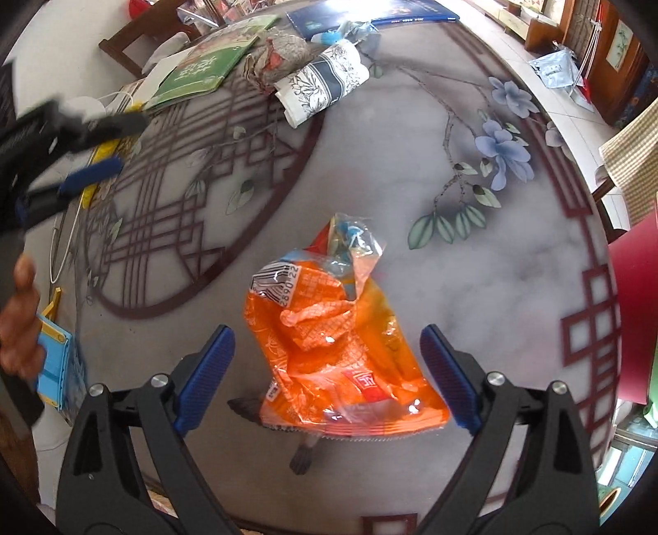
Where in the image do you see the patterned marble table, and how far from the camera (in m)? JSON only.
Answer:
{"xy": [473, 288], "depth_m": 0.141}

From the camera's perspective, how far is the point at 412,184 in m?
0.17

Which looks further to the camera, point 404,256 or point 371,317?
point 404,256

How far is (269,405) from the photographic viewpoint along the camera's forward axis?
0.14 meters

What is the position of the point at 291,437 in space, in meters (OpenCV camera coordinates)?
(-0.024, 0.122, 0.140)

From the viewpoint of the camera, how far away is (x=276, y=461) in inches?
5.36

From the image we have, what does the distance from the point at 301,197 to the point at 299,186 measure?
0.01m

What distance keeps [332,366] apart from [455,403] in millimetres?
55

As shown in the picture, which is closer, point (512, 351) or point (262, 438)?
point (512, 351)

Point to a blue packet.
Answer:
(54, 366)

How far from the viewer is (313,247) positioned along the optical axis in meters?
0.14

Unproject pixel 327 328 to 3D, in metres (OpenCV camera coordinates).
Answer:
(0.000, 0.030, 0.104)

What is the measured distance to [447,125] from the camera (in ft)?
0.57

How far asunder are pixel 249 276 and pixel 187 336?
0.08 m

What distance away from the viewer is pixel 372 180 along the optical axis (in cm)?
17.5

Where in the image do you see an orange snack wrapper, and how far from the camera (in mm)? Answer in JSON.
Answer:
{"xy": [337, 350], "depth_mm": 104}

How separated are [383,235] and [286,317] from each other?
0.296ft

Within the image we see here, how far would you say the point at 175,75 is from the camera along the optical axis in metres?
0.31

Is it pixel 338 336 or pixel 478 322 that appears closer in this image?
pixel 338 336

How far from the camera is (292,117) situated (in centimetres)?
17.5
